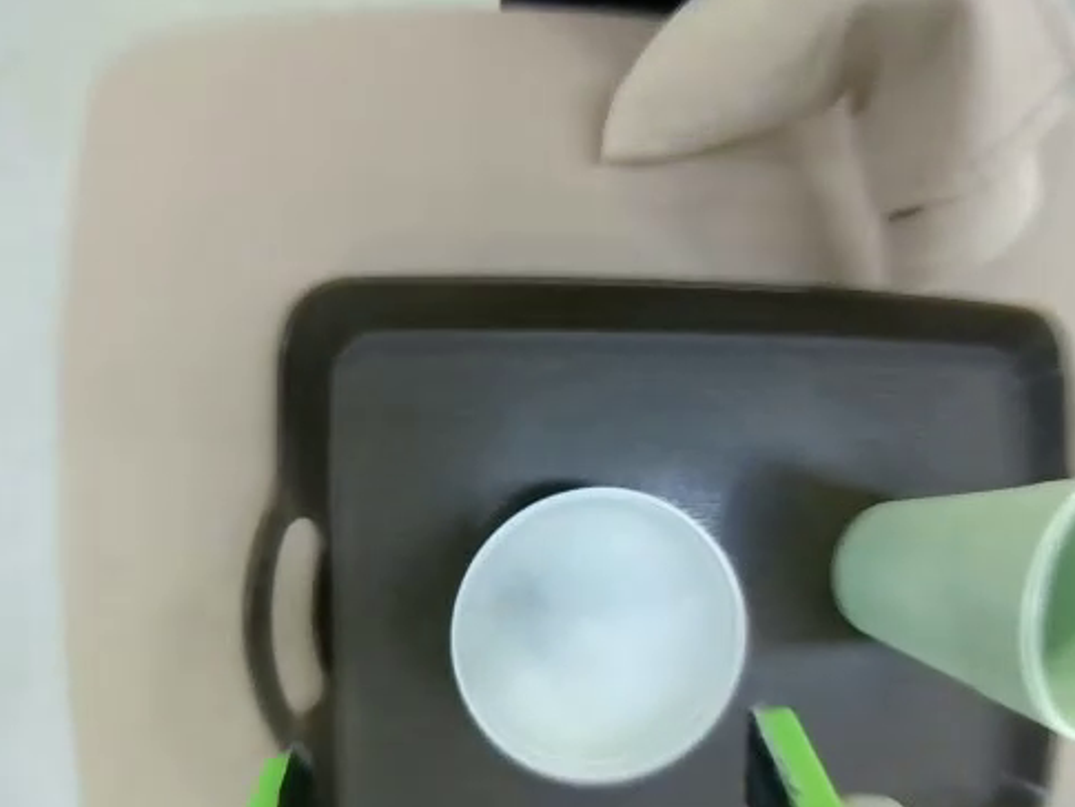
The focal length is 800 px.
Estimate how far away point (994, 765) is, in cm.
39.8
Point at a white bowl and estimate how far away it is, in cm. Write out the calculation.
Position in the image: (599, 635)
Endpoints: (599, 488), (599, 783)
Apparent span = 783 - 488 = 295 px
Actual span: about 12.7 cm
Depth = focal length * actual span / apparent span = 800 * 12.7 / 295 = 34.4 cm
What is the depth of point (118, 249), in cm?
34.8
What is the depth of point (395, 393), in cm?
35.7
